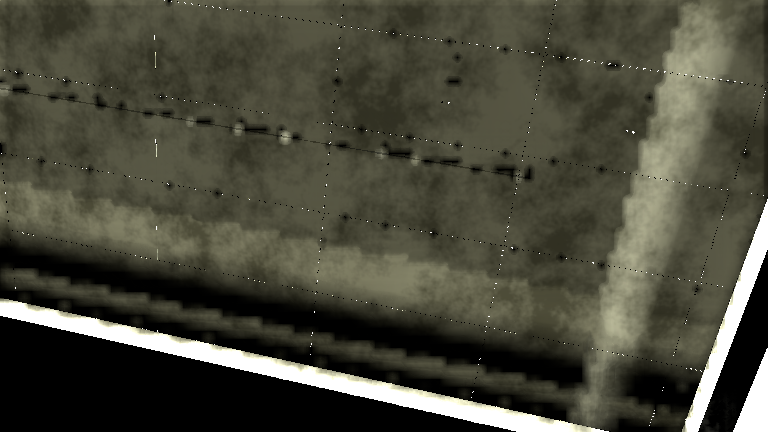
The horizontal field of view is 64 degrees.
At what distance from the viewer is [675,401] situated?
6.699ft

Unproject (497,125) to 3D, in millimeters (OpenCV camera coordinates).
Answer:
(340, -271, 1847)

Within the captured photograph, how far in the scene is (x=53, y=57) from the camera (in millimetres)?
2042

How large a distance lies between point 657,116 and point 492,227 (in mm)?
577

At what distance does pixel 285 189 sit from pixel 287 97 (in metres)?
0.31

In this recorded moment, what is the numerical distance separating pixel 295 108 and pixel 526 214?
79.9 centimetres

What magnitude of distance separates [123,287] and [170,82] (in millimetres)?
816

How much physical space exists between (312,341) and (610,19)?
1433mm

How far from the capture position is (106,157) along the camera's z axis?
213.2 centimetres

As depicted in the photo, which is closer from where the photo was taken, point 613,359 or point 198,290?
point 613,359

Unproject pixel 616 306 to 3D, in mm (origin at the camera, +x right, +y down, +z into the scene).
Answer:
(743, 289, 1969)

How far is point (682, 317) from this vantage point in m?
1.94

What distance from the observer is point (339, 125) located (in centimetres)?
193.8

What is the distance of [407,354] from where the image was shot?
2.17m

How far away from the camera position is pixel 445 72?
1823 millimetres

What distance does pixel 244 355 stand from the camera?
7.464ft

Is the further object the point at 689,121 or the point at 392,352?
the point at 392,352

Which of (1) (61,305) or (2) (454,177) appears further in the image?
(1) (61,305)

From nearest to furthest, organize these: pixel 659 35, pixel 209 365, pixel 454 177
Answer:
pixel 659 35 < pixel 454 177 < pixel 209 365

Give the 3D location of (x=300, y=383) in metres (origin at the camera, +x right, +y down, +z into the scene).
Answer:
(-0.294, 0.589, 2.165)

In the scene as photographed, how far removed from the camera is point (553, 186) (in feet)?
6.16

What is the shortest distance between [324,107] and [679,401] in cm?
151.0

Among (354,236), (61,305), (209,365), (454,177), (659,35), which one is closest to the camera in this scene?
(659,35)
